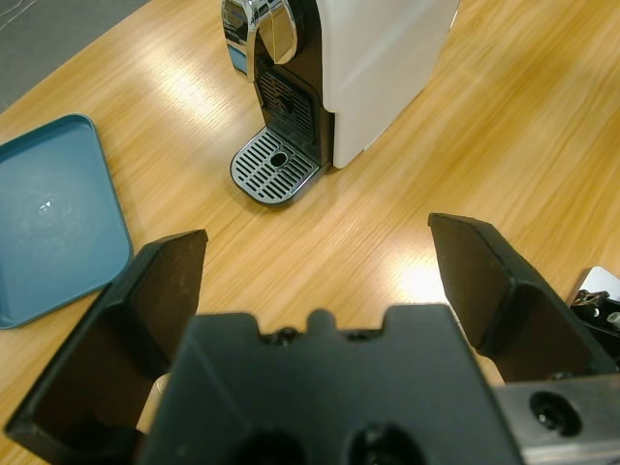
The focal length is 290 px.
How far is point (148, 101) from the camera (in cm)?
37.6
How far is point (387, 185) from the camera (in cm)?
33.4
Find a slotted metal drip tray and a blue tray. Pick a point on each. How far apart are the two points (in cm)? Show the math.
Slotted metal drip tray: pixel (269, 169), depth ~ 31.7 cm
Blue tray: pixel (65, 244), depth ~ 32.0 cm
Gap in the image plane ~ 24.5 cm
Depth gap = 32.0 - 31.7 = 0.3 cm
Straight-line distance = sqrt(gap in the image plane**2 + depth gap**2) = sqrt(24.5**2 + 0.3**2) = 24.5 cm
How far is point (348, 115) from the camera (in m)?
0.257
